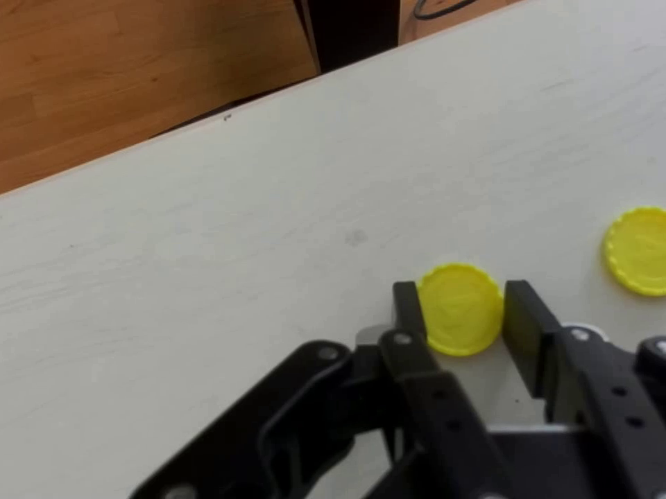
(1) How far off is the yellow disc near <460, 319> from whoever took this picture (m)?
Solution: 0.174 m
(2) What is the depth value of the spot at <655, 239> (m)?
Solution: 0.173 m
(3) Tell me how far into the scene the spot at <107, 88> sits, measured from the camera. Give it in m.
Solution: 0.991 m
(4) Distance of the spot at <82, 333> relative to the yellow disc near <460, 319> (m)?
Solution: 0.135 m
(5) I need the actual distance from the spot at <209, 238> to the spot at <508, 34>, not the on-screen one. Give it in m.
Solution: 0.142 m
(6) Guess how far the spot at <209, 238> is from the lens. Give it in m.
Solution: 0.193 m
